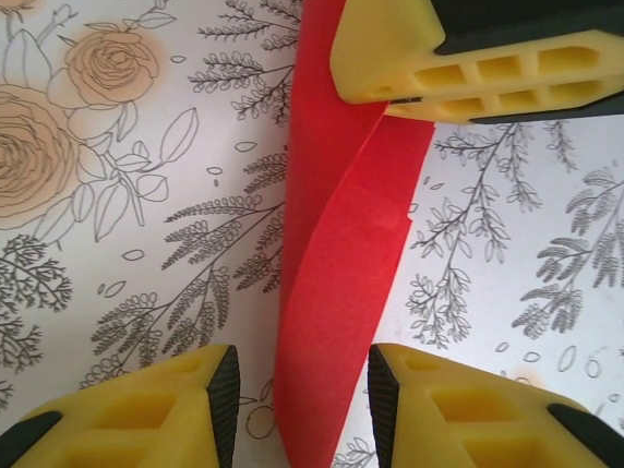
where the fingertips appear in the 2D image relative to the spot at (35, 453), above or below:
above
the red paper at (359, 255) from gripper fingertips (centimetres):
4.6
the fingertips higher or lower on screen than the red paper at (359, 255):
lower
